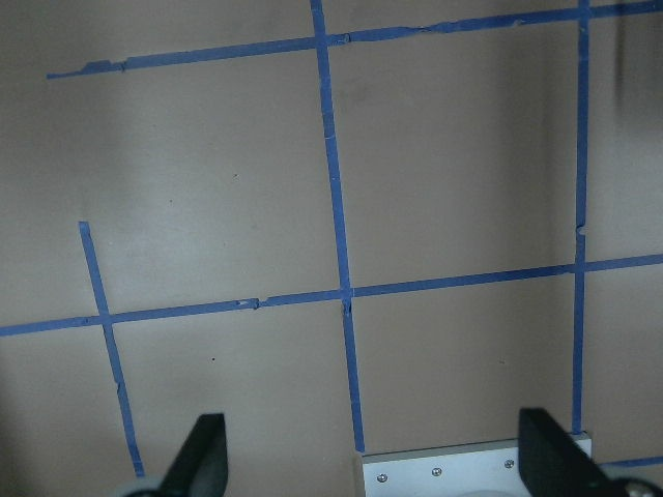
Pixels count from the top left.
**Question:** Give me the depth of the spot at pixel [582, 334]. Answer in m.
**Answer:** 0.504 metres.

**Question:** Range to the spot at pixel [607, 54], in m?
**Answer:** 0.438 metres.

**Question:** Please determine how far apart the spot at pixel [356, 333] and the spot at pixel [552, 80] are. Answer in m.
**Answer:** 0.307 metres.

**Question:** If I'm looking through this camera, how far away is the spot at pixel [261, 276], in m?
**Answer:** 0.482 metres.

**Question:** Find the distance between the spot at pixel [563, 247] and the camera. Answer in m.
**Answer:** 0.481 metres.

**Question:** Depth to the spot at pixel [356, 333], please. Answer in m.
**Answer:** 0.499 metres.

